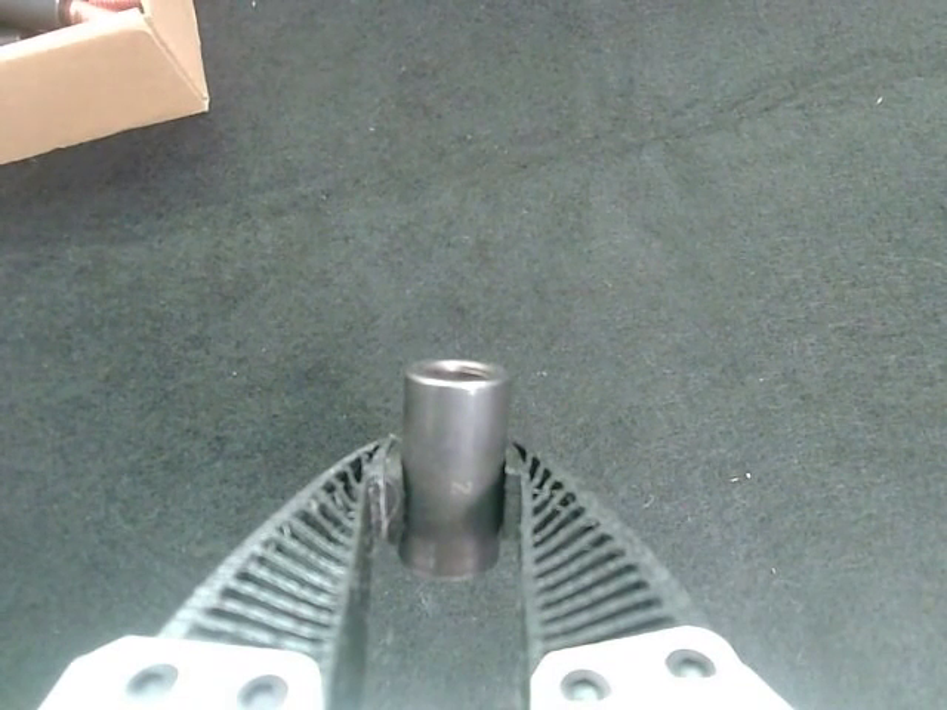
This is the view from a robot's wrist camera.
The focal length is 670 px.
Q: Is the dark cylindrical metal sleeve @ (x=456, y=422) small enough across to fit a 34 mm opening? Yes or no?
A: yes
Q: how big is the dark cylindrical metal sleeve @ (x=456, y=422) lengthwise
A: 39 mm
